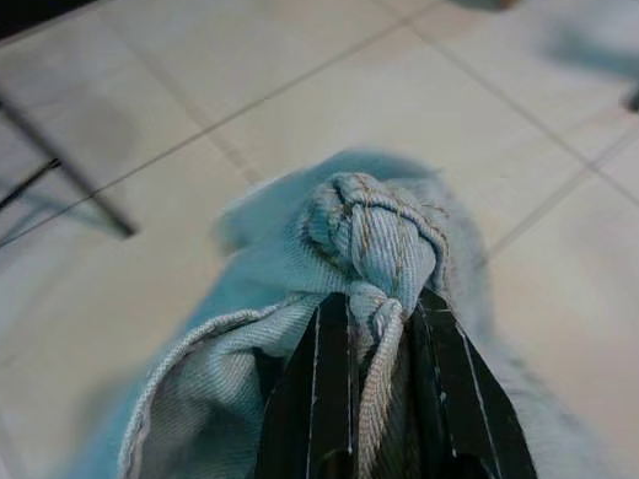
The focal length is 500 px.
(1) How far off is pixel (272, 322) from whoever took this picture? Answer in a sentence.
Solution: From the viewpoint of this photo, pixel (272, 322) is 10.3 cm away.
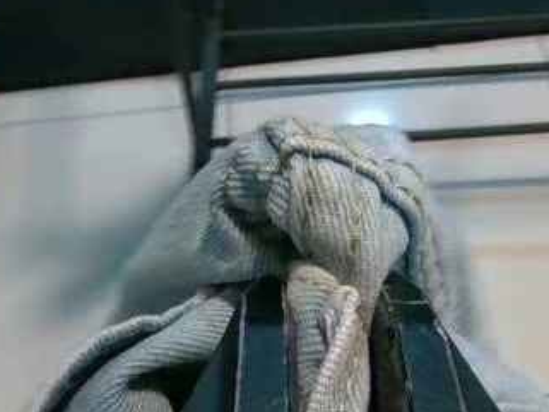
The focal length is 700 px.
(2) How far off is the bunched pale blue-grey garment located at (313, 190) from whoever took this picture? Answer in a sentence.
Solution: From the viewpoint of this photo, the bunched pale blue-grey garment located at (313, 190) is 10.4 cm away.
